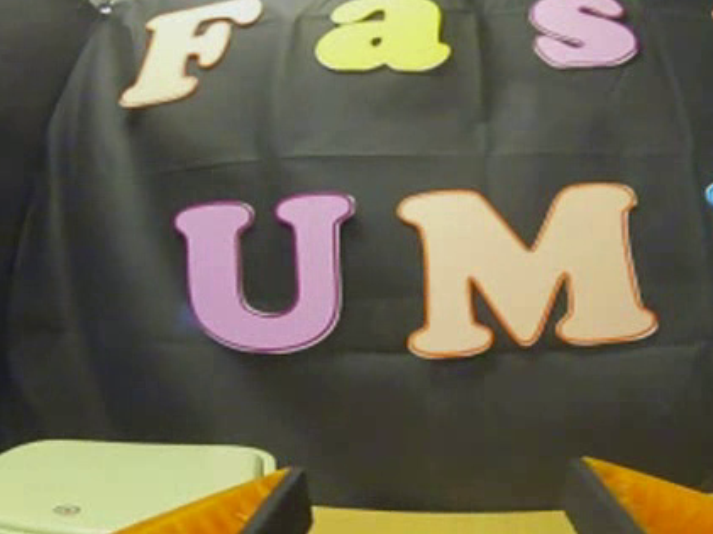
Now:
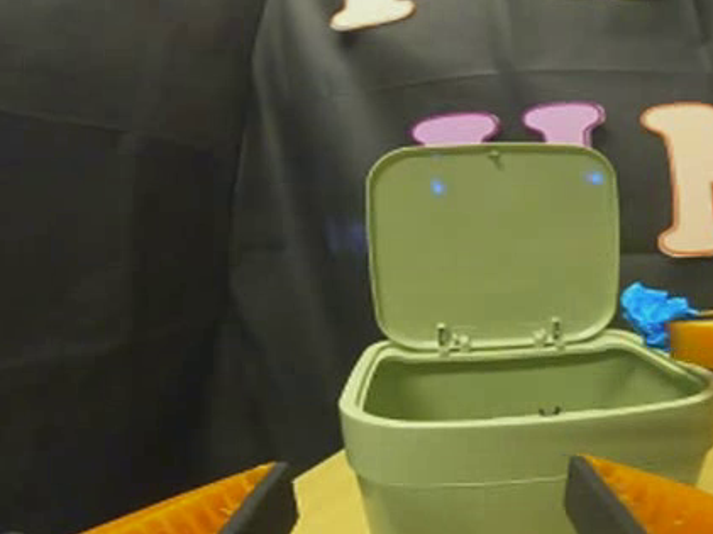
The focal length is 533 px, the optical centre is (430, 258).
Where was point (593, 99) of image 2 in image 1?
[346, 189]
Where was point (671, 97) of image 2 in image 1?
[432, 184]
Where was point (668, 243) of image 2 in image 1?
[418, 343]
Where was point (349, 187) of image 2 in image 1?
[116, 276]
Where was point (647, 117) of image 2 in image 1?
[403, 208]
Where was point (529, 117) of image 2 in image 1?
[281, 209]
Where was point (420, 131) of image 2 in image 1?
[182, 220]
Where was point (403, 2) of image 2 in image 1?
[189, 78]
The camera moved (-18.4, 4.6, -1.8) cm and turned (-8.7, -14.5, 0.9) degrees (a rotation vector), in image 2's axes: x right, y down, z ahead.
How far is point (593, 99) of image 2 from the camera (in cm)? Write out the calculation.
Same point in image 1: (346, 189)
Lens distortion: too large to triangulate
Depth by eye ≈ 77.5 cm
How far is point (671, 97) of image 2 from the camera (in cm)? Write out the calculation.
Same point in image 1: (432, 184)
Lens distortion: too large to triangulate
Depth by eye ≈ 73.2 cm
